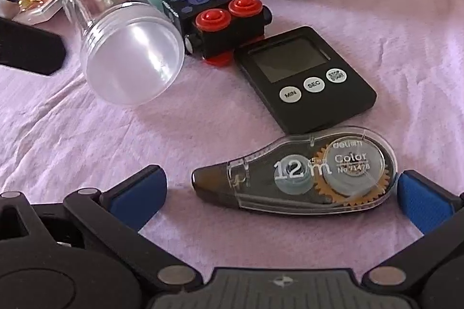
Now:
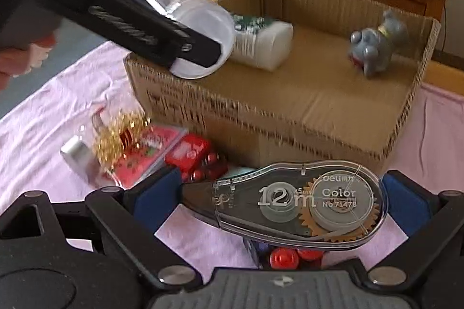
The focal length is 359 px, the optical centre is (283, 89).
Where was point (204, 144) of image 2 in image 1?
out of view
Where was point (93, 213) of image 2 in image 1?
on the gripper
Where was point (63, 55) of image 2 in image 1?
out of view
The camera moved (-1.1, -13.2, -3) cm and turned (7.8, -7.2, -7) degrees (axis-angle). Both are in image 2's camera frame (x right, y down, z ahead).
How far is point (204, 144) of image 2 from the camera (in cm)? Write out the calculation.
Same point in image 1: out of view, so can't triangulate
Estimated depth ≈ 30.4 cm
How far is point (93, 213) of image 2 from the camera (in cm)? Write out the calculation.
Same point in image 1: it moves with the camera, so can't triangulate
Estimated depth ≈ 7.6 cm
